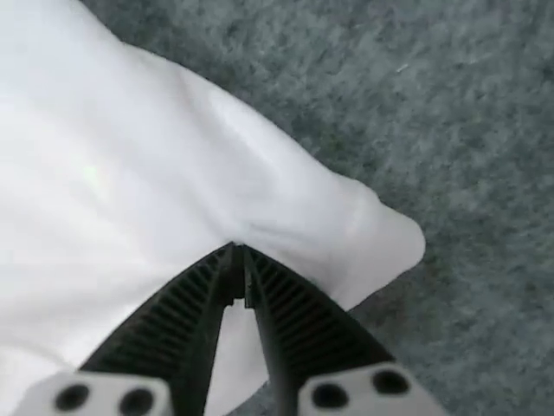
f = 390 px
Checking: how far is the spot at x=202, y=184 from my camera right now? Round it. 4 inches.
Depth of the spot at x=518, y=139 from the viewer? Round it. 4 inches.
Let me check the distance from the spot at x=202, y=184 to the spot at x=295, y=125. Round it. 1 inch.
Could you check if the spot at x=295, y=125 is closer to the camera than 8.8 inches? Yep.
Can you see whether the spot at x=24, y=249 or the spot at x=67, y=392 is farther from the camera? The spot at x=24, y=249.
